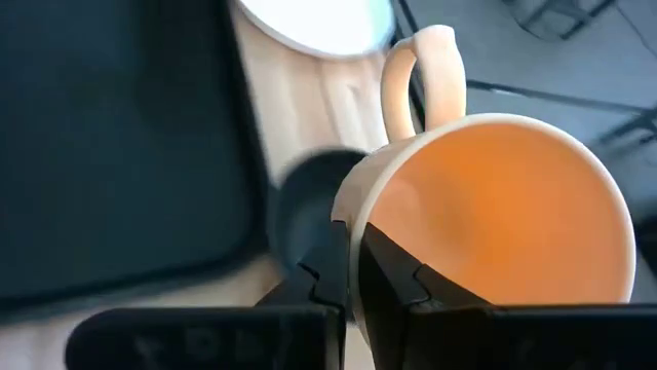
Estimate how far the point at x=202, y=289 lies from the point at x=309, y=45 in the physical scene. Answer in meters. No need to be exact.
My estimate is 0.32 meters.

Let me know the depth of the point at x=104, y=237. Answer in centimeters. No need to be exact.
Approximately 27 centimeters.

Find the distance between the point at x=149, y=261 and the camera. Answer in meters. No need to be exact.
The camera is 0.27 meters from the point at x=149, y=261.

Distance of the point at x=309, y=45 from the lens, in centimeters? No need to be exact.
Roughly 44 centimeters from the viewpoint.

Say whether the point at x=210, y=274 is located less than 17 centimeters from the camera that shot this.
No

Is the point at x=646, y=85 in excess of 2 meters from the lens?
Yes

